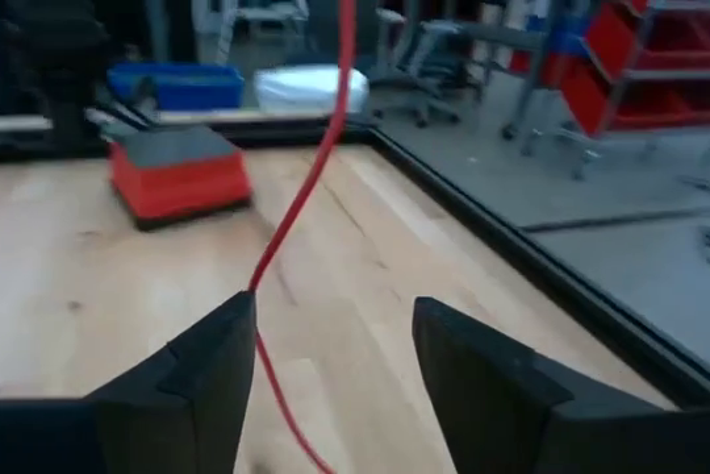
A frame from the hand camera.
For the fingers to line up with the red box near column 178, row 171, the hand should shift 11.2 centimeters to the left.
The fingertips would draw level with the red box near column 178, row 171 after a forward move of 25.7 centimeters.
